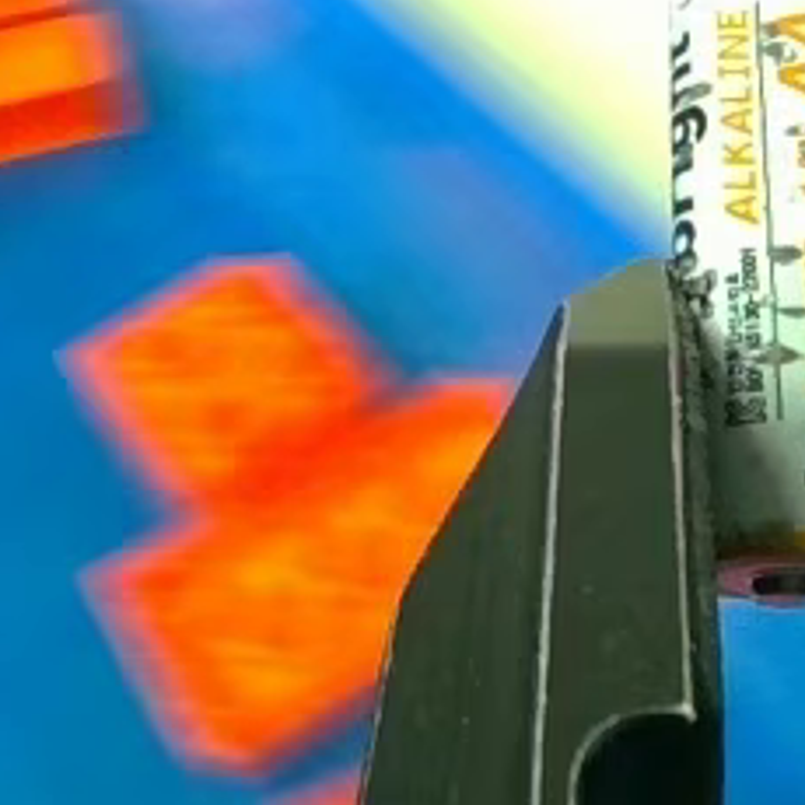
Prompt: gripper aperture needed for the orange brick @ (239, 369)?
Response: 0.037 m.

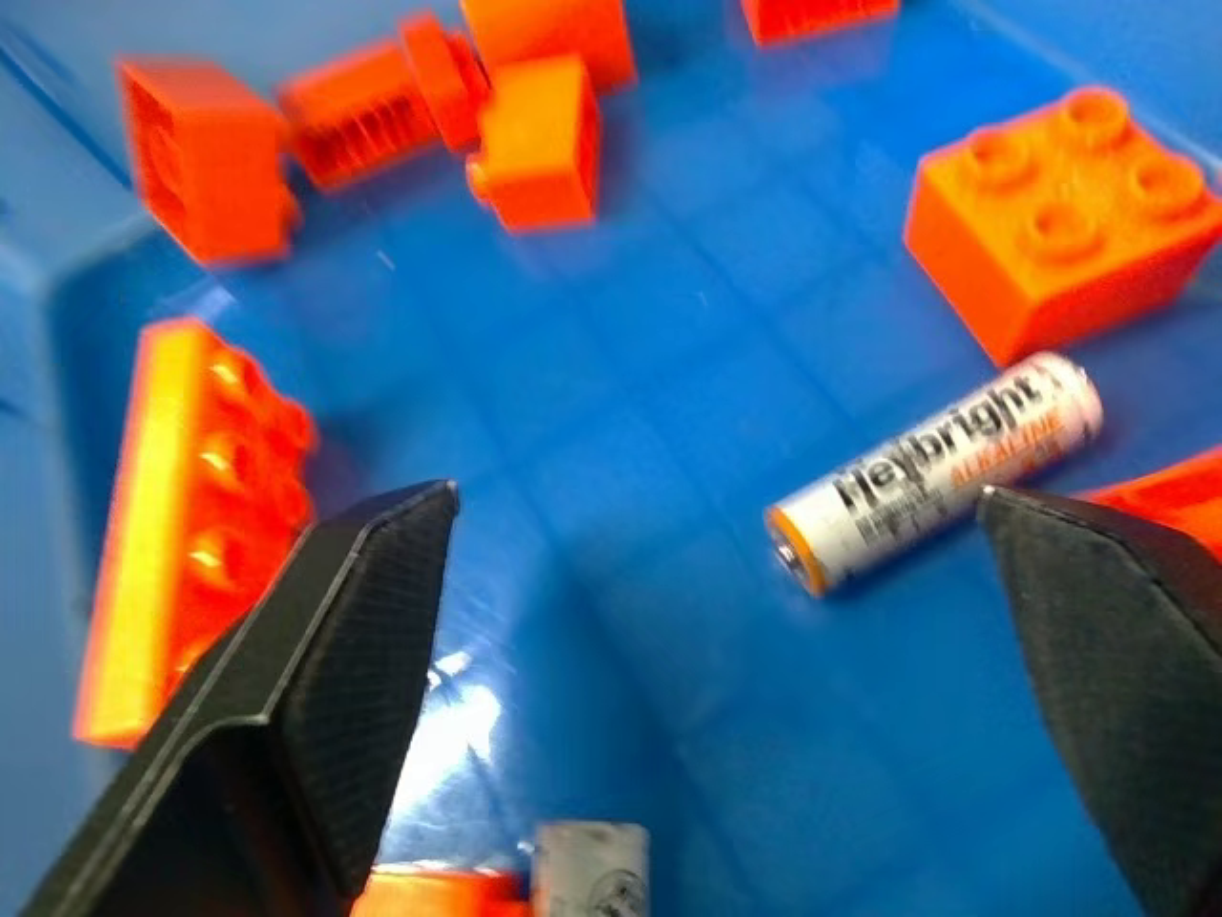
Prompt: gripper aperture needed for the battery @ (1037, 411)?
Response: 0.014 m.

